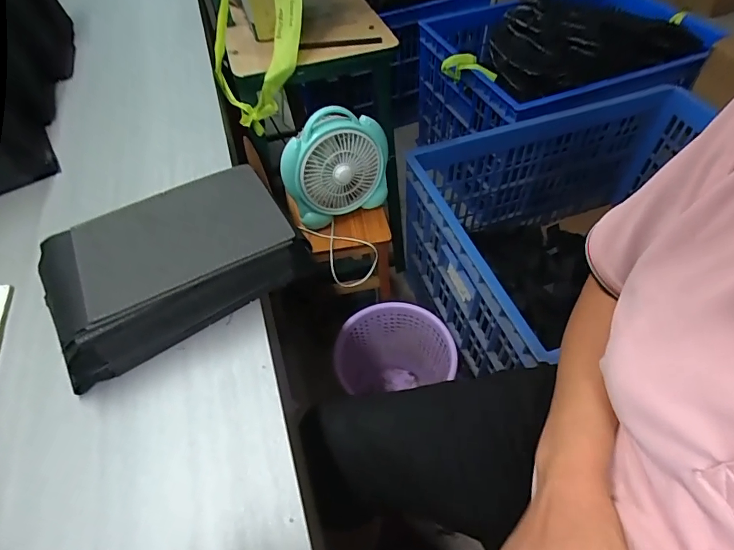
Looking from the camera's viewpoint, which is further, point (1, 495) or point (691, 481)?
point (1, 495)

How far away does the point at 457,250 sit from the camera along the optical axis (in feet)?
3.077

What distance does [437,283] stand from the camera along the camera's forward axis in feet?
3.752

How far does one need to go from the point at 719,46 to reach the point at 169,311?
4.709 ft

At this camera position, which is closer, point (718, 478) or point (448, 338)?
point (718, 478)

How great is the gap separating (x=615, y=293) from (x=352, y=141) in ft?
2.206

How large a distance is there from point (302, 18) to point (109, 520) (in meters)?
0.854

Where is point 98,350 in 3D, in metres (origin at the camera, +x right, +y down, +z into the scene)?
(-0.268, 0.075, 0.432)

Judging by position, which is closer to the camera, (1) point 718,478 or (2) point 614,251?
(1) point 718,478

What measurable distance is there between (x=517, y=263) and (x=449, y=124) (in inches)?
27.44

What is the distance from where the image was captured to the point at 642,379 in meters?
0.253

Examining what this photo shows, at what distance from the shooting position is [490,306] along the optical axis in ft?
2.833

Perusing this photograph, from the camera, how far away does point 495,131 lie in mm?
1083

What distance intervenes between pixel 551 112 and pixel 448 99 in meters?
0.479

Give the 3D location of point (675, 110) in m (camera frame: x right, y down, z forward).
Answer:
(0.848, -0.454, 1.191)

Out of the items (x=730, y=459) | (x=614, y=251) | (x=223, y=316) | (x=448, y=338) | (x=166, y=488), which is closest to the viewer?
(x=730, y=459)

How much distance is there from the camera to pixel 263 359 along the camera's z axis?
0.466m

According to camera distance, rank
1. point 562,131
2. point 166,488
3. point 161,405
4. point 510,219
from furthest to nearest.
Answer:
point 510,219 → point 562,131 → point 161,405 → point 166,488

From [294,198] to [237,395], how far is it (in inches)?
22.44

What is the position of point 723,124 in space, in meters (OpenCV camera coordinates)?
(0.209, -0.088, 0.253)

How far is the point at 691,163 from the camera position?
27.6cm

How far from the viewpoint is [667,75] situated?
47.11 inches

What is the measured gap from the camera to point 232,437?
0.423 meters
